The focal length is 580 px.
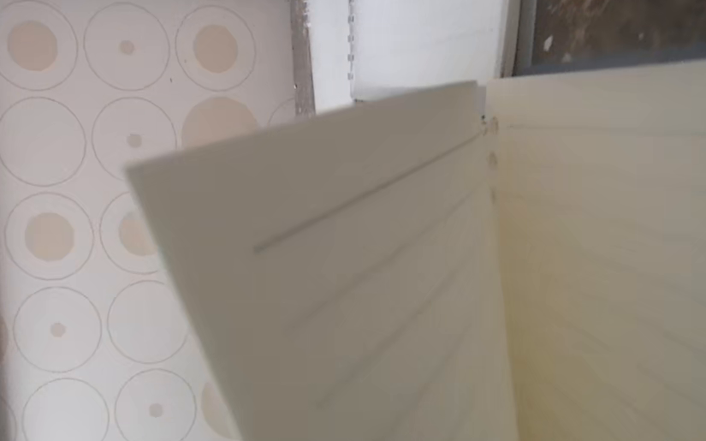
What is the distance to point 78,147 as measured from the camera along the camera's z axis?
75.3cm

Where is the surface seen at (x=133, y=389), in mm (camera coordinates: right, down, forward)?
(-292, 212, 751)

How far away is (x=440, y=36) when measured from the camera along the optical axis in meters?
0.228

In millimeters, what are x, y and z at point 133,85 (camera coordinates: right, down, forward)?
(-283, -158, 771)

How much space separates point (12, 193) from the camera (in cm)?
73.4

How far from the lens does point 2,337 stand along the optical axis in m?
0.722

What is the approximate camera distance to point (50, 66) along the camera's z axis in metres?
0.750

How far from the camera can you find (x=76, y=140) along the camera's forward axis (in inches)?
29.62

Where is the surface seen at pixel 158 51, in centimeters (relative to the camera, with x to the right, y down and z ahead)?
(-25.2, -19.9, 77.9)

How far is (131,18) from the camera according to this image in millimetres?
773

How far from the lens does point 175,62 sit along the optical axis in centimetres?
78.3

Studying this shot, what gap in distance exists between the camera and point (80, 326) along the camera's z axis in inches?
29.20
